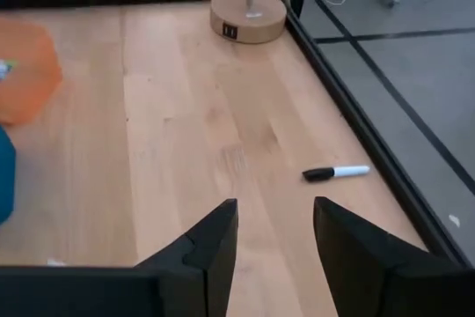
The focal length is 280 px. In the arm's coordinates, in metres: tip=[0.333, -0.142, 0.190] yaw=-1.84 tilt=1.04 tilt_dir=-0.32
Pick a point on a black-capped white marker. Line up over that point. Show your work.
Black-capped white marker: at (321, 174)
Where the gripper would land: (240, 311)
Gap right in the picture ≈ 0.096 m
Gap up in the picture ≈ 0.148 m
Picture right, in the arm's axes = (cos(yaw), sin(yaw)) = (cos(-1.84), sin(-1.84)) = (-0.266, -0.964)
Picture up, in the arm's axes = (-sin(yaw), cos(yaw)) = (0.964, -0.266)
Move = gap right × picture right + gap up × picture up = 0.096 × (-0.266, -0.964) + 0.148 × (0.964, -0.266) = (0.117, -0.132) m
Target = tip + move = (0.333, -0.142) + (0.117, -0.132) = (0.450, -0.274) m
Distance to move = √(0.117² + (-0.132)²) = 0.176 m
Lined up before moving (within 0.02 m)? 0.176 ≥ 0.02, so no
